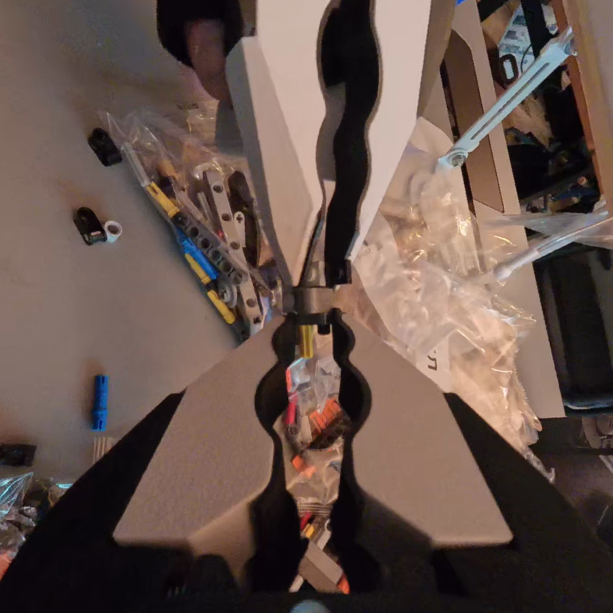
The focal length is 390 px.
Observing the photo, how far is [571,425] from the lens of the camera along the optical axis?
41.1cm

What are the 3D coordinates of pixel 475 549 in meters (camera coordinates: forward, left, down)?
(0.057, -0.027, 0.039)

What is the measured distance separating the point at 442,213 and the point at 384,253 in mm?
126

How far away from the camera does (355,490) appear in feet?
0.221

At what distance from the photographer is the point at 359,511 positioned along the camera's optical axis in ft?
0.220

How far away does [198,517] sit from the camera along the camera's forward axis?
63 mm

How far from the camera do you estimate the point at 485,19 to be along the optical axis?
2.311 m

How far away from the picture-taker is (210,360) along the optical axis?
0.688 ft

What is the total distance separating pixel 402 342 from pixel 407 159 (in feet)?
0.720

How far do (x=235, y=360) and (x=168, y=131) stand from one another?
172 millimetres

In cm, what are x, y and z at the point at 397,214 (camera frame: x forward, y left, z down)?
(33.7, -7.7, -7.4)

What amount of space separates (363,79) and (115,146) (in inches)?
5.08

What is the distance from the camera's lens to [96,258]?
0.189 metres

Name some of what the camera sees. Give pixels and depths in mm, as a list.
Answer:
- grey connector (315, 298): 130 mm
- blue pin (99, 402): 165 mm

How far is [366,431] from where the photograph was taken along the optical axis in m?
0.080
